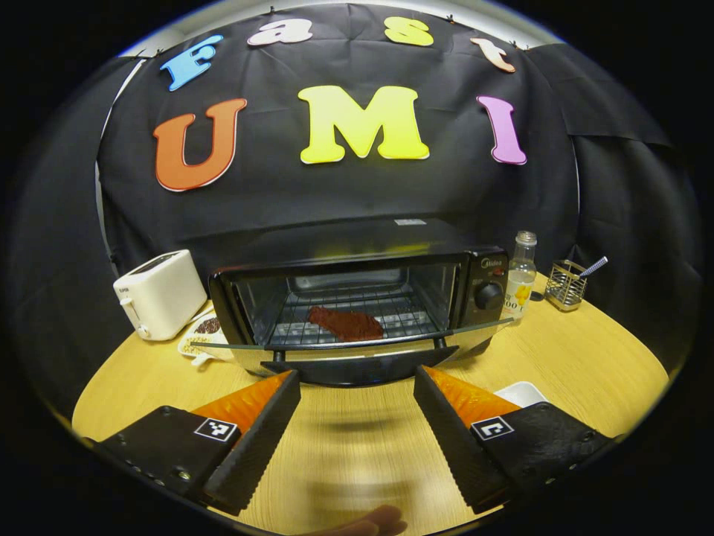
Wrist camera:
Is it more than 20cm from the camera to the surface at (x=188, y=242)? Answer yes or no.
yes
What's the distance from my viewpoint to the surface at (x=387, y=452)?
17.3cm
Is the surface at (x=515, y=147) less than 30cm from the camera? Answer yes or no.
no
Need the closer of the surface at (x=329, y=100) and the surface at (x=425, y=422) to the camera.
the surface at (x=425, y=422)
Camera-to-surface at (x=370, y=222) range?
42.8cm
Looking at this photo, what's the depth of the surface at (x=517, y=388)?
19.8cm
